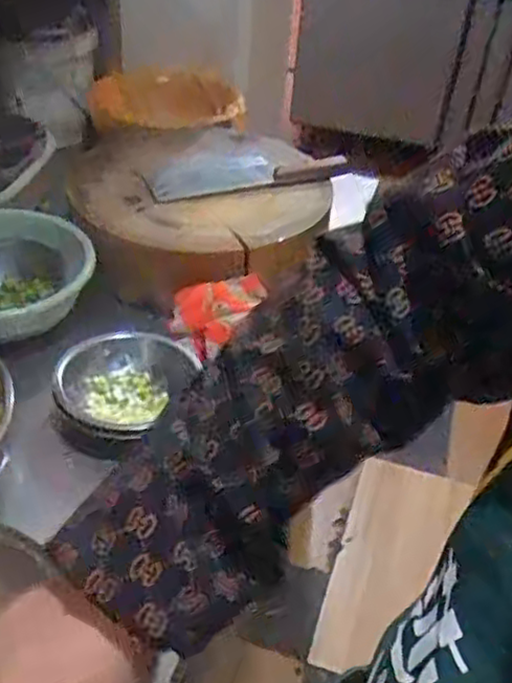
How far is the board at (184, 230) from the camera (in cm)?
103.7
